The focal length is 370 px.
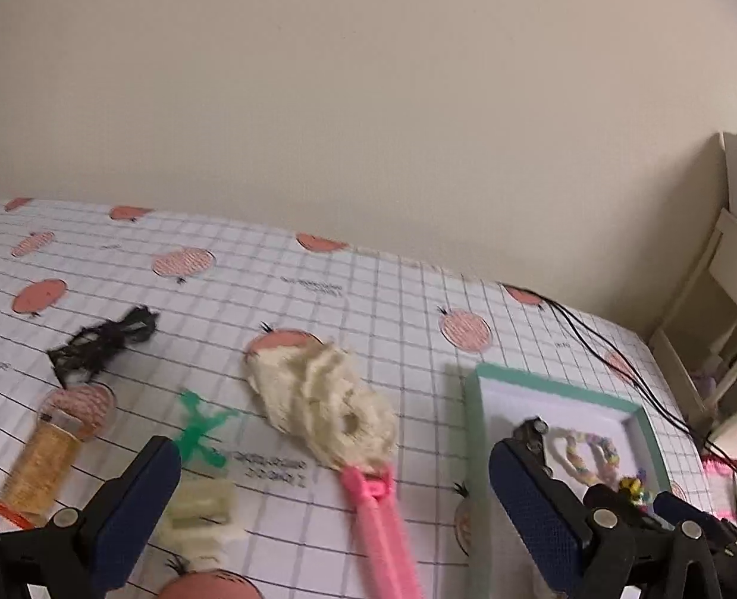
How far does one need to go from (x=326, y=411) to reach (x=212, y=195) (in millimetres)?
393

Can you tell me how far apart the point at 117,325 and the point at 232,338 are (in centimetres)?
10.3

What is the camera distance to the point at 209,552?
14.5cm

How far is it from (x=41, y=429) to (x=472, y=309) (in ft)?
1.448

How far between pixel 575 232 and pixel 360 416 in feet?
1.452

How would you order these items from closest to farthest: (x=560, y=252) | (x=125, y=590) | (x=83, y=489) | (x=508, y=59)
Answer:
(x=125, y=590), (x=83, y=489), (x=508, y=59), (x=560, y=252)

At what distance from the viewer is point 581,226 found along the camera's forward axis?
482mm

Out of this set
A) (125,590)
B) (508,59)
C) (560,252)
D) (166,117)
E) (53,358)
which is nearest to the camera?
(125,590)

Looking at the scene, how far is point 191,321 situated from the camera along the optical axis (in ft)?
1.004

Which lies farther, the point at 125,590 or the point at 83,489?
the point at 83,489

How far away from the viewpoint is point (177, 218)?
0.450 m

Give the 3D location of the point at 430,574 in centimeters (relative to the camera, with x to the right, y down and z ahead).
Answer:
(4.4, 16.9, 17.9)

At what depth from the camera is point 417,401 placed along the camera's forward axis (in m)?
0.295

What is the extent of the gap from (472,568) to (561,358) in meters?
0.290

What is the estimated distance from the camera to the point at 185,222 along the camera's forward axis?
0.445 m

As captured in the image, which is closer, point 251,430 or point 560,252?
point 251,430

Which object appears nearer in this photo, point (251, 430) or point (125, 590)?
point (125, 590)

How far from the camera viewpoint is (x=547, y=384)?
31.5cm

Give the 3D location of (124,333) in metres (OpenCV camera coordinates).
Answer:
(-0.197, 0.023, 0.247)

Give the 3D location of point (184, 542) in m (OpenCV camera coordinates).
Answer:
(-0.095, 0.127, 0.143)

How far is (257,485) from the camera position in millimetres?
205

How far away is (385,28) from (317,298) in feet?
1.136

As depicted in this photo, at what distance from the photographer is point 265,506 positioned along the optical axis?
7.66 inches
